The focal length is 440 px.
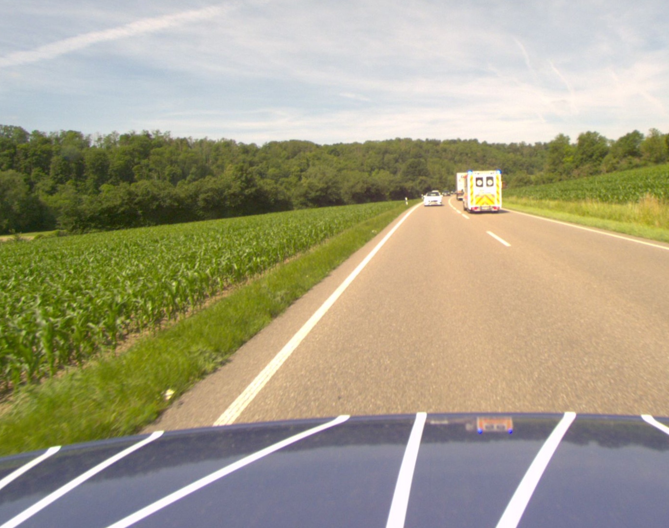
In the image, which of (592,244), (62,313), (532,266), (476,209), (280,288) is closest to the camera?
(280,288)

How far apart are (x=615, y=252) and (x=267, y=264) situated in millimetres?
9571

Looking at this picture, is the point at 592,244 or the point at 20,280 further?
the point at 20,280

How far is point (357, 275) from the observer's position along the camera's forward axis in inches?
357

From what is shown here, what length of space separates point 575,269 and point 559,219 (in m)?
12.7

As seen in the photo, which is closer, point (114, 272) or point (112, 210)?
point (114, 272)

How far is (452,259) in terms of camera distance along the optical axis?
10135 mm

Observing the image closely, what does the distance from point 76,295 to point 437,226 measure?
13050 mm

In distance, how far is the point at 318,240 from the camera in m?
19.5

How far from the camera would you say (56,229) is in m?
79.3

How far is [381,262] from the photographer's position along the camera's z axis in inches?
414

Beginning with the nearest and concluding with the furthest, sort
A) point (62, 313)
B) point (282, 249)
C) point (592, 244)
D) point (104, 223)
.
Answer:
point (62, 313), point (592, 244), point (282, 249), point (104, 223)

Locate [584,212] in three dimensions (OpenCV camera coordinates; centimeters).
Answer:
(1292, -250, 2056)

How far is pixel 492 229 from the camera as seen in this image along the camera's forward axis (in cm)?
1661

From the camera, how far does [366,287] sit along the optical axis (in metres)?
7.88

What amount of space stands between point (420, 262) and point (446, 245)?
289 cm

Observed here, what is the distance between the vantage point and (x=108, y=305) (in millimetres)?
10701

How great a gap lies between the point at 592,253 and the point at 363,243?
257 inches

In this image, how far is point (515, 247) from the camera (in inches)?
453

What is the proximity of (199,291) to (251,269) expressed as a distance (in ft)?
8.33

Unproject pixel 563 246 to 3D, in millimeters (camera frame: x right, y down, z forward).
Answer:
(6318, -415, 11198)

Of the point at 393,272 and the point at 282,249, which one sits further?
the point at 282,249

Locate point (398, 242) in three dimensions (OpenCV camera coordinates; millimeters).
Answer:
(2132, -665, 14020)
